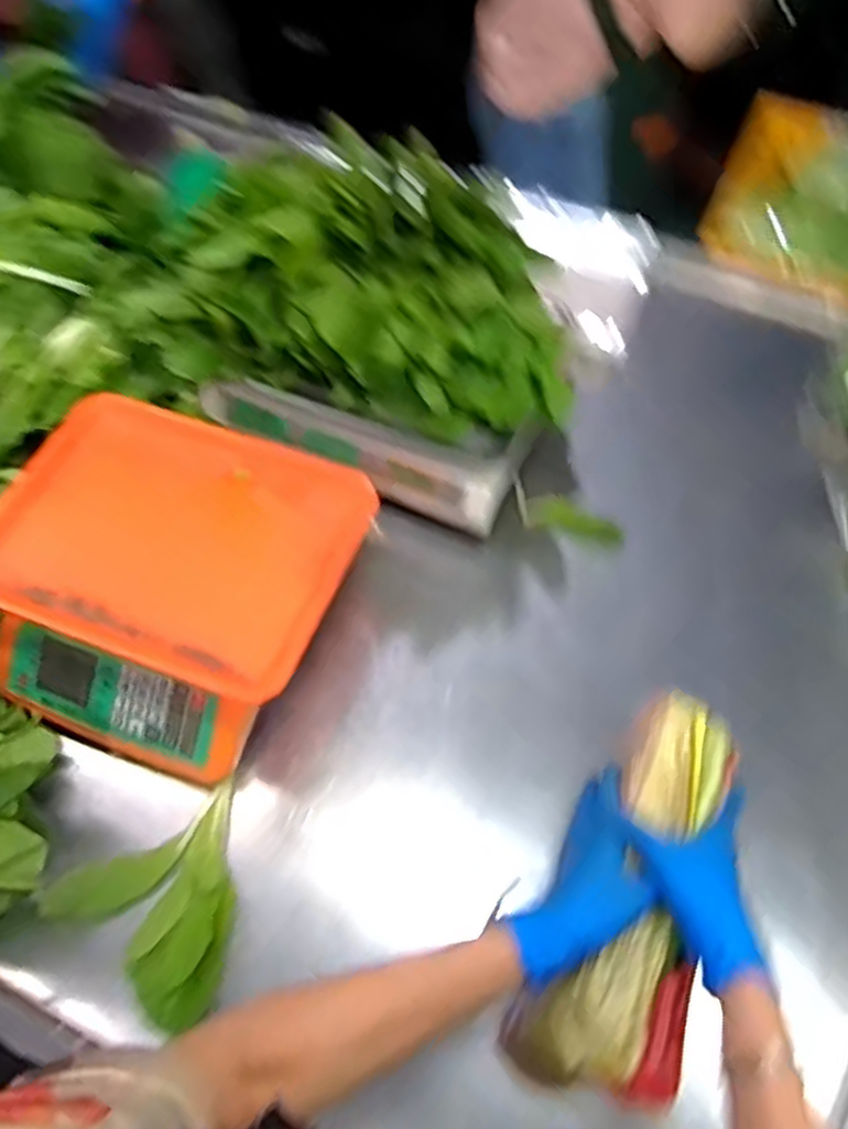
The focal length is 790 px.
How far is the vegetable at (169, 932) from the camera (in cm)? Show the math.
Edge pixels: (35, 903), (233, 786)
Real size ~ 18.4 cm
Size in the image = sqrt((233 - 35)**2 + (903 - 786)**2) = 230 px
Distance = focal length * real size / size in the image = 790 * 18.4 / 230 = 63.2 cm
